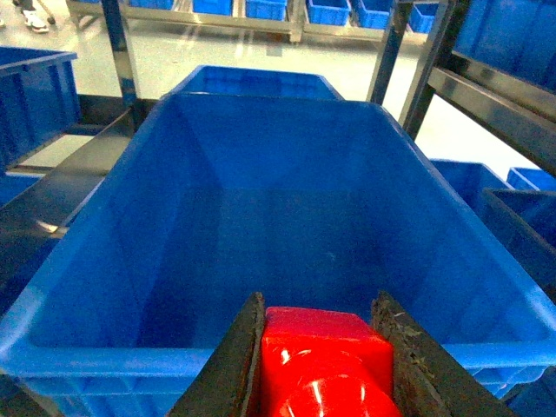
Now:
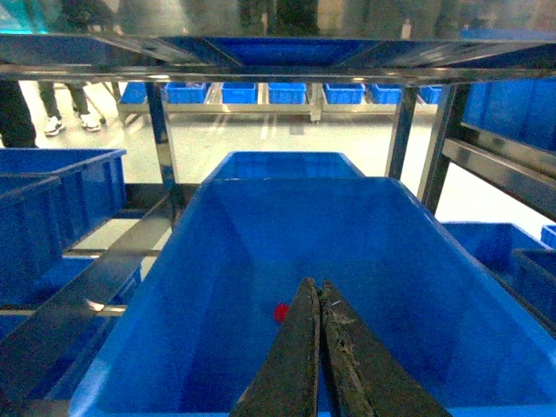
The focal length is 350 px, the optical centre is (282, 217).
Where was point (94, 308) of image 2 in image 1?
[46, 230]
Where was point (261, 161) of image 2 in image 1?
[234, 78]
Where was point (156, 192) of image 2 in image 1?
[115, 107]
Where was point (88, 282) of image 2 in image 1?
[35, 202]
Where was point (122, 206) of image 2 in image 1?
[76, 120]
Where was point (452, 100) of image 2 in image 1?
[447, 21]
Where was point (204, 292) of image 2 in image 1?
[166, 217]
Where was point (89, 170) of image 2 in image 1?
[31, 73]
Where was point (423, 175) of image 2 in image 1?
[405, 106]
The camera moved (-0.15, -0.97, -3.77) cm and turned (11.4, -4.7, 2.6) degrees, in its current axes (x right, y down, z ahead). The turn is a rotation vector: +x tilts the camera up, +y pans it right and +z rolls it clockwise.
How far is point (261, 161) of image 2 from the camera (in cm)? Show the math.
Same point in image 1: (234, 78)
Lens distortion: small
With the camera's turn undone = (234, 78) rotated by (-11.4, 4.7, -2.6) degrees = (261, 156)
Disparity in y = 156 - 161 = -5 px, too small to triangulate
Estimated depth ~ 102.9 cm
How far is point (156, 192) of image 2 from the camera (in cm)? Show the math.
Same point in image 1: (115, 107)
Lens distortion: small
With the camera's turn undone = (115, 107) rotated by (-11.4, 4.7, -2.6) degrees = (152, 189)
Disparity in x = 152 - 156 = -4 px, too small to triangulate
Estimated depth ~ 99.9 cm
